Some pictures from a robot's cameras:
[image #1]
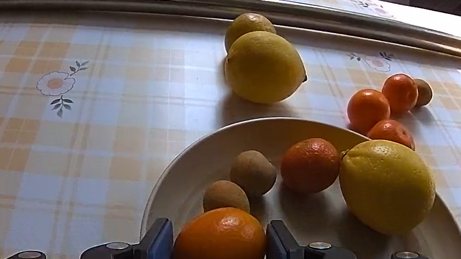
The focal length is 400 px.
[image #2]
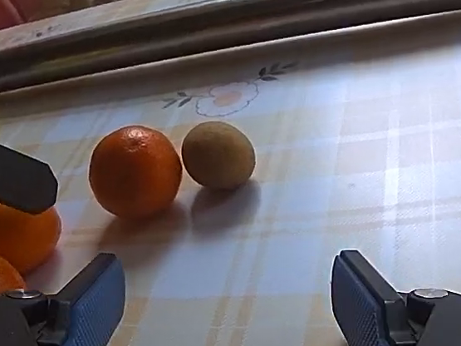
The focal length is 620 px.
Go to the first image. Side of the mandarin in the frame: right.
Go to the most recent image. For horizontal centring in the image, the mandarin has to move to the right.
